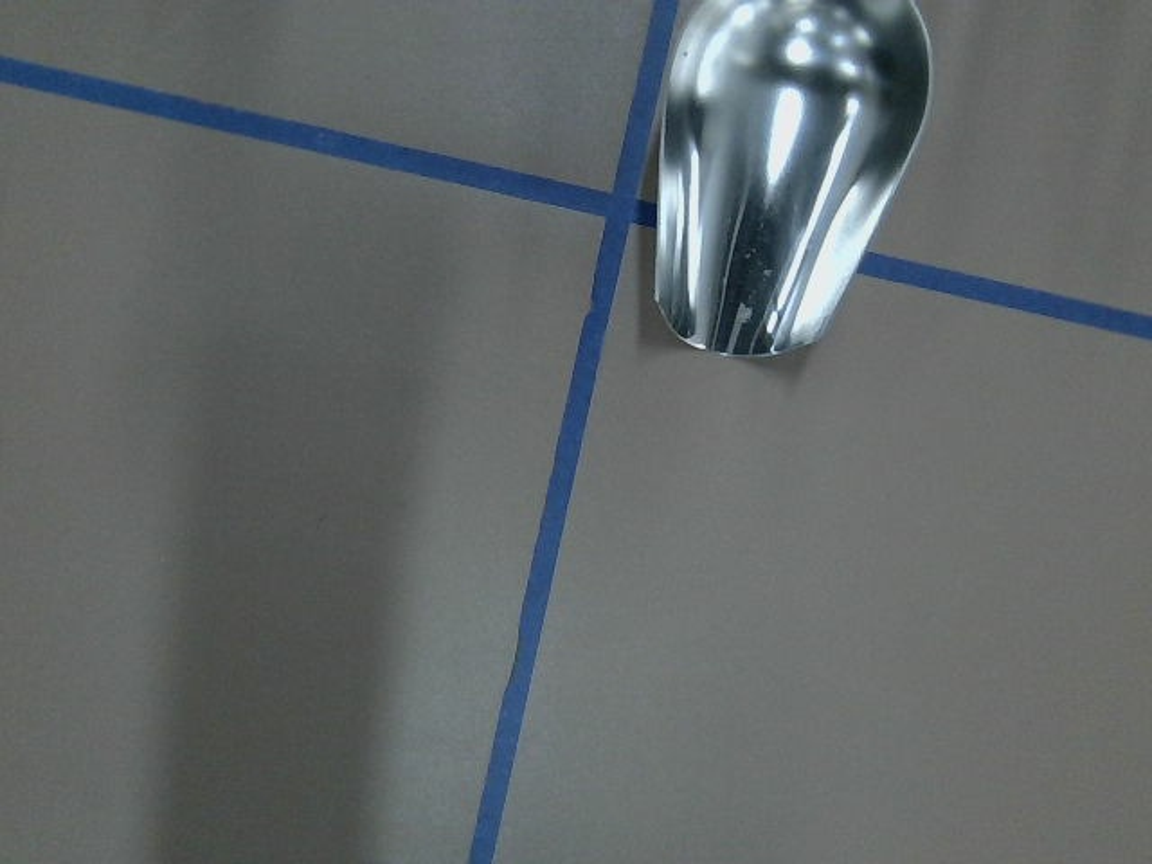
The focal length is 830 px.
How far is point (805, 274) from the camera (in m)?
0.320
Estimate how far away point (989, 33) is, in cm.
34.2
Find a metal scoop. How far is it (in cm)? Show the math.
Location: (791, 162)
Opposite edges: (659, 173), (898, 181)
Size in the image = sqrt((898 - 659)**2 + (181 - 173)**2) = 239 px
Real size ~ 9.0 cm
Distance from the camera = focal length * real size / size in the image = 830 * 9.0 / 239 = 31.3 cm
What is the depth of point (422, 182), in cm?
33.3
